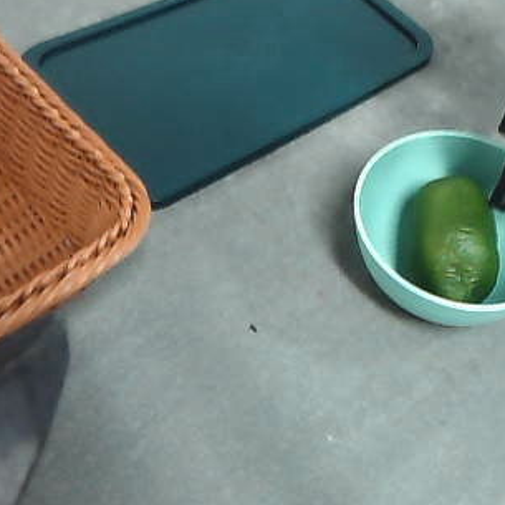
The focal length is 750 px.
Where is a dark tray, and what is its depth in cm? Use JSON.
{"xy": [197, 81], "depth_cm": 52.9}
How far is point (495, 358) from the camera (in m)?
0.422
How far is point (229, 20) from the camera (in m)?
0.577
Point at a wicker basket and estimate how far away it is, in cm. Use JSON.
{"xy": [28, 207], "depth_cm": 43.5}
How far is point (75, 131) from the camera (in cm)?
40.6
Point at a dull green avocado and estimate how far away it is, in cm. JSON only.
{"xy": [456, 257], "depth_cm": 41.4}
